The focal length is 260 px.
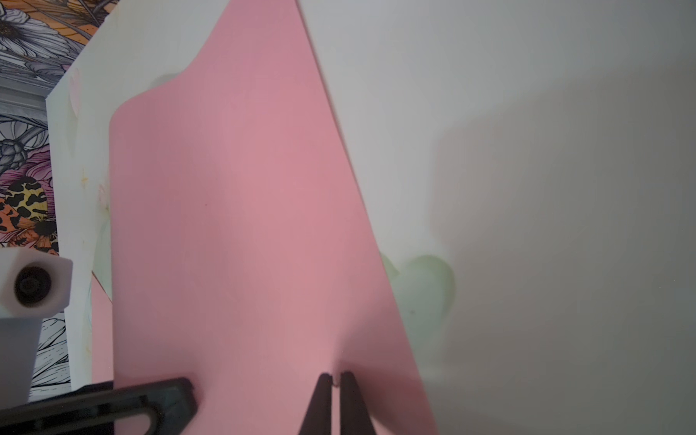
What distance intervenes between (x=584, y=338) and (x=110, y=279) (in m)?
0.351

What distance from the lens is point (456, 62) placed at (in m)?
0.078

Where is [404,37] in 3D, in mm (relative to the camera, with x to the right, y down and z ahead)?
(17, -52, 85)

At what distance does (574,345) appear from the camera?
0.219 feet

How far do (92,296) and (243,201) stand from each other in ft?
1.020

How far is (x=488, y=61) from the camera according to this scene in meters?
0.074

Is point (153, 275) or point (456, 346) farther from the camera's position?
point (153, 275)

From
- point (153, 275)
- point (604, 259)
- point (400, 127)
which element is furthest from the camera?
point (153, 275)

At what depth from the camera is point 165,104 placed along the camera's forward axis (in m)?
0.163

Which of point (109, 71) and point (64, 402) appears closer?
point (64, 402)

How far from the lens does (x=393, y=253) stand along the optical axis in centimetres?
9.0

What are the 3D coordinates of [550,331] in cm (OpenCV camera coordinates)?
(5.3, 2.8, 6.9)

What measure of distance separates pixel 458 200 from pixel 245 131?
97 millimetres

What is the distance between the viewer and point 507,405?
0.077 metres

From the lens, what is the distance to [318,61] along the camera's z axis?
10.2cm

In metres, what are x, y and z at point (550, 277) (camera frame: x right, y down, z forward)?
(0.052, 0.014, 0.068)

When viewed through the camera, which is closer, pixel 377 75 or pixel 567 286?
pixel 567 286

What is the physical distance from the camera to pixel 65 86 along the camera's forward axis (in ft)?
1.023

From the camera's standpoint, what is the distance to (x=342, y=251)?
0.098 metres

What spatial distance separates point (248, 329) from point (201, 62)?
0.443 ft

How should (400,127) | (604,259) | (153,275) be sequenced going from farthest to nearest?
(153,275)
(400,127)
(604,259)

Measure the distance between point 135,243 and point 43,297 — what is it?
4.8 cm
